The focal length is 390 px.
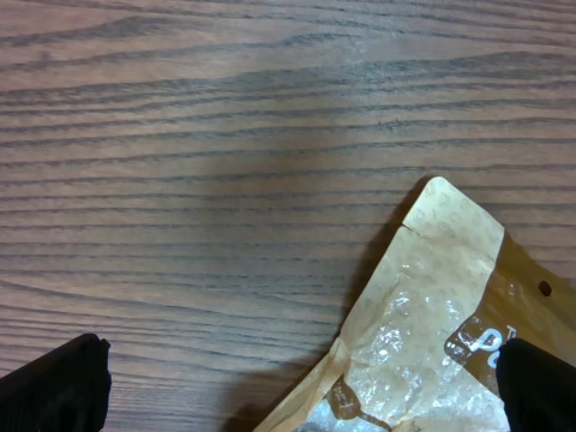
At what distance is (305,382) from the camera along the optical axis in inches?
7.68

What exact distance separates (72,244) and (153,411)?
9.7cm

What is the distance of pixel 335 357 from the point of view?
18.8 cm

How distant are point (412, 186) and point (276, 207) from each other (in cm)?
6.2

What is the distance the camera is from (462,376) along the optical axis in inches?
6.33

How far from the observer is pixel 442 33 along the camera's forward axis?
0.158m

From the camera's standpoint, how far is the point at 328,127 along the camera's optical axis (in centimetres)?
16.9

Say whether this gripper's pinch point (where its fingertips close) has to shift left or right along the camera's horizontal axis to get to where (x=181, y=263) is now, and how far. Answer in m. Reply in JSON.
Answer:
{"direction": "left", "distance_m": 0.056}

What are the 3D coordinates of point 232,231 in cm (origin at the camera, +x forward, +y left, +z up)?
(18.3, 2.5, -0.7)

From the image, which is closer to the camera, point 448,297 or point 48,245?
point 448,297

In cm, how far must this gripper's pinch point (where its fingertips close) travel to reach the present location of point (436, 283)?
8.3

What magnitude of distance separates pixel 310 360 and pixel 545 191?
0.139m

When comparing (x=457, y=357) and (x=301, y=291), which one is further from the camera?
(x=301, y=291)

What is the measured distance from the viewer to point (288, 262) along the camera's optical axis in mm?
185

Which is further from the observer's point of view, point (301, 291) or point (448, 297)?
point (301, 291)

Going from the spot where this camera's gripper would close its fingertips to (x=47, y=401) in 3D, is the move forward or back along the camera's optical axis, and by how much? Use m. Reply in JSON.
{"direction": "back", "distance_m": 0.018}

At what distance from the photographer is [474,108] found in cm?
16.4

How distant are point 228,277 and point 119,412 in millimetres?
98

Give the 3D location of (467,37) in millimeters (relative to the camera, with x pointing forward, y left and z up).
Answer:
(158, -75, 75)

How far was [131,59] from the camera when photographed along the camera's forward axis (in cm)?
16.7

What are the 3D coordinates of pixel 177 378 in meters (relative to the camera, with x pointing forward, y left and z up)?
(0.204, 0.057, -0.084)

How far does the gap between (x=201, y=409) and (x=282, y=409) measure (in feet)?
0.150

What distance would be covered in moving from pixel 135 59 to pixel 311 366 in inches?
6.50

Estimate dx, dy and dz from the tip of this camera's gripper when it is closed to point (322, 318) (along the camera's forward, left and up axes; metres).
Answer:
(0.097, -0.011, -0.016)

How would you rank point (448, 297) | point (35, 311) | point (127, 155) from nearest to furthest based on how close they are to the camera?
point (448, 297) < point (127, 155) < point (35, 311)

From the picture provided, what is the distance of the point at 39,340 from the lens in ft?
0.662

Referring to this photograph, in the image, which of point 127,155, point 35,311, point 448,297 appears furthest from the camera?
point 35,311
